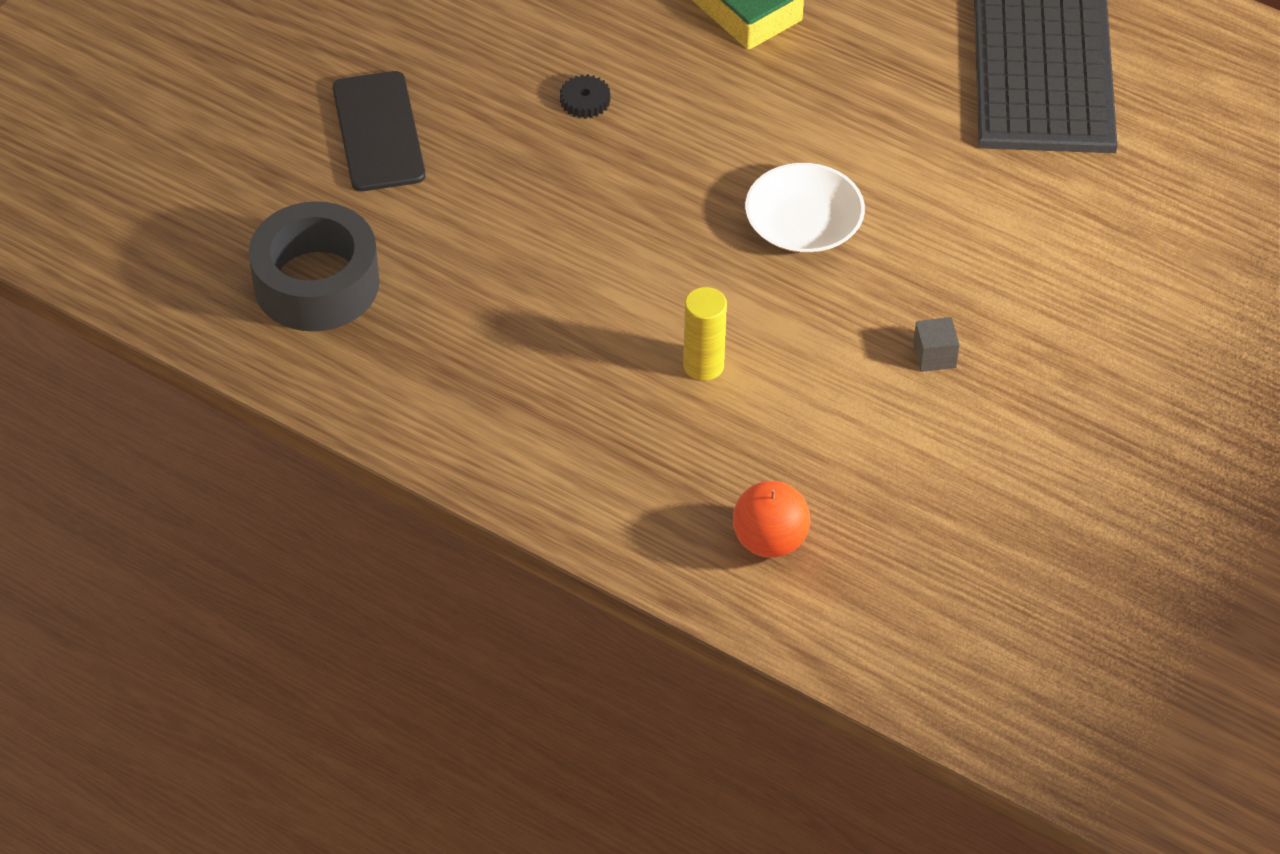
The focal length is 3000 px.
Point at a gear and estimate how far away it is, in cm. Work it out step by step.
Location: (585, 96)
Opposite edges: (560, 96), (610, 96)
Span in the image = 610 - 560 = 50 px
Real span: about 4.8 cm
Depth = focal length * real span / span in the image = 3000 * 4.8 / 50 = 288.0 cm
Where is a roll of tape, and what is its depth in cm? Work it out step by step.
Location: (306, 237)
Opposite edges: (251, 272), (377, 260)
Span in the image = sqrt((377 - 251)^2 + (272 - 260)^2) = 127 px
Real span: about 11.2 cm
Depth = focal length * real span / span in the image = 3000 * 11.2 / 127 = 264.6 cm
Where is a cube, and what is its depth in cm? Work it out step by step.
Location: (936, 344)
Opposite edges: (933, 319), (939, 369)
Span in the image = sqrt((939 - 933)^2 + (369 - 319)^2) = 50 px
Real span: about 4.5 cm
Depth = focal length * real span / span in the image = 3000 * 4.5 / 50 = 270.0 cm
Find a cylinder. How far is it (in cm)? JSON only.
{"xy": [704, 333], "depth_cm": 262.1}
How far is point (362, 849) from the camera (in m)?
3.159
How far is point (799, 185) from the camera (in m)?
2.808
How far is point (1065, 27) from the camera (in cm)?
292.6
